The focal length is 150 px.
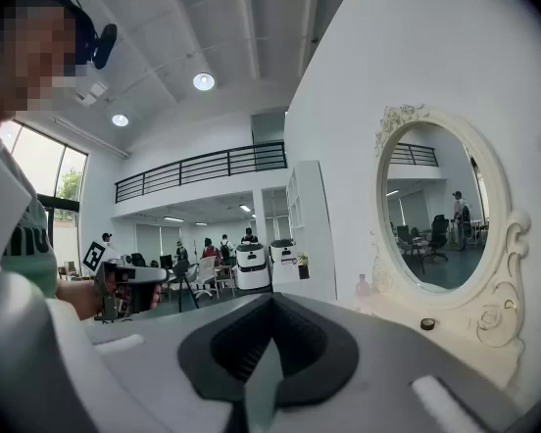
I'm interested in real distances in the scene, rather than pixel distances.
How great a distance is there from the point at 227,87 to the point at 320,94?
494.3 cm

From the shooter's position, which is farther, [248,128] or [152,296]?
[248,128]

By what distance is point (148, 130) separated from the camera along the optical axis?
13.962 feet

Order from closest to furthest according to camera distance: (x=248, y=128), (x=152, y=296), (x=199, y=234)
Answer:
(x=152, y=296) < (x=248, y=128) < (x=199, y=234)

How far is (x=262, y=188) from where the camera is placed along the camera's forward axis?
3.582 meters

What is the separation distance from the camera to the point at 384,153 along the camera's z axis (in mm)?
483

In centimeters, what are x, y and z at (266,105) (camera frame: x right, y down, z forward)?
(-14.8, -345.5, 399.4)

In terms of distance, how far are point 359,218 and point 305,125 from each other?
1412 mm

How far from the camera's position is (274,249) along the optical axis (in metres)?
2.657

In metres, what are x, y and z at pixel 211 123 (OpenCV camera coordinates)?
(-1.934, -3.025, 4.222)

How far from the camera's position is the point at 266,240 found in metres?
3.429

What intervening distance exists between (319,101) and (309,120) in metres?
0.388

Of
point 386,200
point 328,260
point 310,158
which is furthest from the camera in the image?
point 310,158

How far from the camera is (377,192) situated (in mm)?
572

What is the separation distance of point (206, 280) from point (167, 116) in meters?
5.750

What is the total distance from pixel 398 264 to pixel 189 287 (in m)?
2.951

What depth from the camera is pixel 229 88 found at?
13.328 ft

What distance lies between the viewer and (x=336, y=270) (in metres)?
1.243

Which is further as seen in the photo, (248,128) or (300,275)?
(248,128)

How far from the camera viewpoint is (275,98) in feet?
13.006

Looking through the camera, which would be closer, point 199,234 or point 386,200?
point 386,200

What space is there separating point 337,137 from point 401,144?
591 millimetres

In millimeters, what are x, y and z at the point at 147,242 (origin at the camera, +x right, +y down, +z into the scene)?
(-5707, 1171, 5689)
